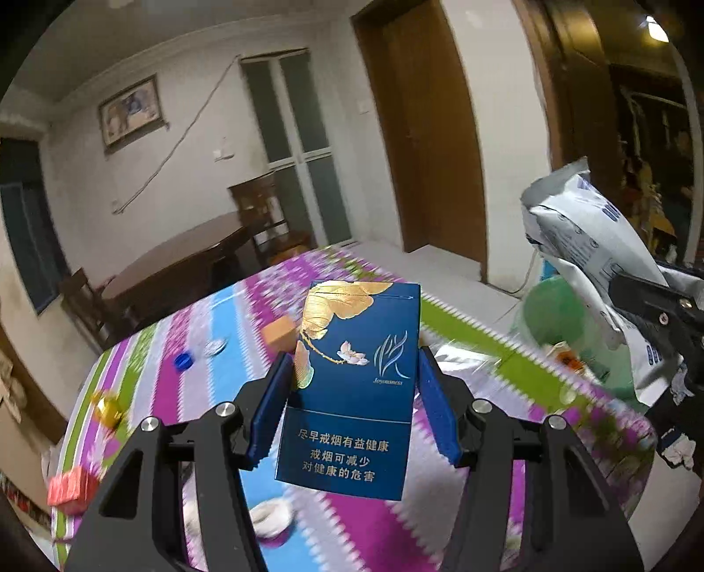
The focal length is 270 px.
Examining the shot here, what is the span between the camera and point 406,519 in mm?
148

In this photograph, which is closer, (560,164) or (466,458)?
(466,458)

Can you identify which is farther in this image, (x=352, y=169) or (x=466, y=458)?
(x=352, y=169)

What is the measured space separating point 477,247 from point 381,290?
1.978 m

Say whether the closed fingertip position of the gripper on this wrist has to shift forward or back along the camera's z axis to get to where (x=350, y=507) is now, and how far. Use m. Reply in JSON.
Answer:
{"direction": "forward", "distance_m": 0.036}

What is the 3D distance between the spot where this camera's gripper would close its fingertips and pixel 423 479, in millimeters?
138

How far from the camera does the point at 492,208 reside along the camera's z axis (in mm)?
1347

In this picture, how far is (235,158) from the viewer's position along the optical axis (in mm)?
1940

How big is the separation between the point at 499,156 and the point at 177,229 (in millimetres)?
2386

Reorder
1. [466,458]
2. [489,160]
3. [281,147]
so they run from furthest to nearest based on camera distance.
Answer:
[281,147] → [489,160] → [466,458]

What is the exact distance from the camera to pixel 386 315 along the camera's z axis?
0.120 m

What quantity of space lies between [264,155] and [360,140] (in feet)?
2.845

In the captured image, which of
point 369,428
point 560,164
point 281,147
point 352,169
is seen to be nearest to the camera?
point 369,428

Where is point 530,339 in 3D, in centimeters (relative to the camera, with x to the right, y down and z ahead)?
(21.7, 5.8, 27.9)

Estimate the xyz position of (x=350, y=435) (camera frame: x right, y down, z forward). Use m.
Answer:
(-0.002, 0.058, 0.098)

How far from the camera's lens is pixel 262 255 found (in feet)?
6.771

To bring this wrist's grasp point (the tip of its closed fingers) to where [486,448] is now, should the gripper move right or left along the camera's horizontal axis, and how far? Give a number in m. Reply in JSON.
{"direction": "right", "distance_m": 0.036}

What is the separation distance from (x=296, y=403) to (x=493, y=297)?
166.4 cm

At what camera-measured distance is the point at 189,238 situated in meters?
1.488

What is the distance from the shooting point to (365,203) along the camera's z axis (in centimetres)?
260.4

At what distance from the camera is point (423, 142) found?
5.974 ft

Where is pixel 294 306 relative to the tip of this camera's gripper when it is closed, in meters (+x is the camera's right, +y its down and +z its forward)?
(-0.107, -0.008, 0.342)

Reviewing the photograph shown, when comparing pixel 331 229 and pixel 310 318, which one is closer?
pixel 310 318

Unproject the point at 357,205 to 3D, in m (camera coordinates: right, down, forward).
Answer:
(0.035, -0.871, 2.640)

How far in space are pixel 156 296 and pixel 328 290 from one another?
51.56 inches

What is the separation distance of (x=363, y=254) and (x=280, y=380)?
8.034 feet

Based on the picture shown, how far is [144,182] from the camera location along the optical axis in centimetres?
160.8
